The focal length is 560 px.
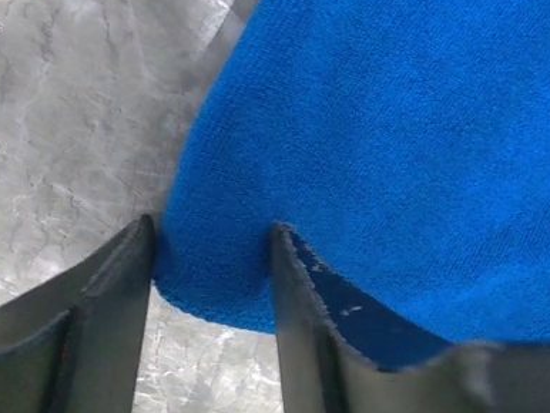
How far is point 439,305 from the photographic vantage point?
17.8 centimetres

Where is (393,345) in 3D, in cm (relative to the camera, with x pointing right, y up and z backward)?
(1.5, -1.8, -7.5)

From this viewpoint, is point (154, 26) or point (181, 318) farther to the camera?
point (181, 318)

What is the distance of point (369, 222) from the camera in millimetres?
159

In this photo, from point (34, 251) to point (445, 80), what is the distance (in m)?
0.117

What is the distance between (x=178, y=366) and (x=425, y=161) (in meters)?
0.098

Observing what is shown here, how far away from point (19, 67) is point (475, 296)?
0.146 m

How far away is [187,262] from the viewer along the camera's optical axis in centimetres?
14.6

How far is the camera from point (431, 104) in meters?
0.149

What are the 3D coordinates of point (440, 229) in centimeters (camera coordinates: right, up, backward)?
(4.8, -0.7, -16.7)

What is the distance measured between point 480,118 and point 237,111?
6.8cm

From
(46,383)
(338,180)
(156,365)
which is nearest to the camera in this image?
(46,383)

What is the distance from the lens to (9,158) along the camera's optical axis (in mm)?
132

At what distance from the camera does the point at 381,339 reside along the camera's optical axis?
77mm

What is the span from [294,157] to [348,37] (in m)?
0.032

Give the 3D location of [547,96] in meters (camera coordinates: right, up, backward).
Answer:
(0.075, 0.031, -0.157)

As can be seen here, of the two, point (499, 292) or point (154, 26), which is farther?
point (499, 292)

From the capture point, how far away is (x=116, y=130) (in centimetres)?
13.6

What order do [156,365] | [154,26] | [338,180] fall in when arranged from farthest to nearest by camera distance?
1. [156,365]
2. [338,180]
3. [154,26]

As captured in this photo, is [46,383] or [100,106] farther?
[100,106]

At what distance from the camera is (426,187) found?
0.160m

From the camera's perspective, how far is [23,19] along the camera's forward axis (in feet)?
0.386

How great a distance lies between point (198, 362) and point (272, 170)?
73 mm
